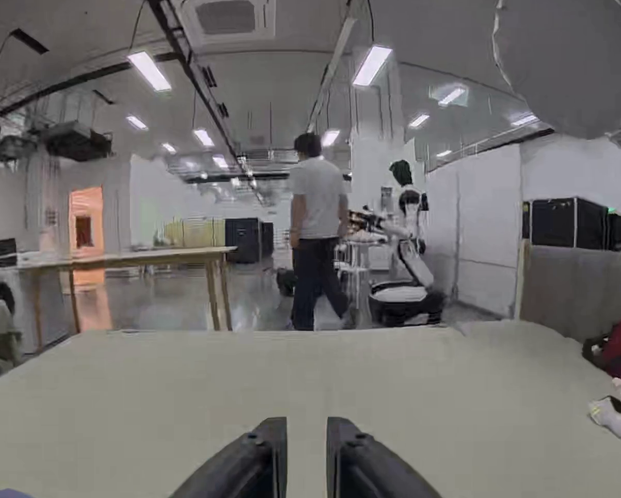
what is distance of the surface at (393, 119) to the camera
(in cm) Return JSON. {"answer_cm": 583.2}
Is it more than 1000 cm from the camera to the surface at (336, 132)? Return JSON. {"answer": false}
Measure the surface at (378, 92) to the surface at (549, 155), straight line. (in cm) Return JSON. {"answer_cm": 454.2}
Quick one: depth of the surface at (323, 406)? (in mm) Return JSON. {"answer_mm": 540}
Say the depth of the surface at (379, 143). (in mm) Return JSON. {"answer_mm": 5887}
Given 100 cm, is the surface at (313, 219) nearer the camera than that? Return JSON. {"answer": false}
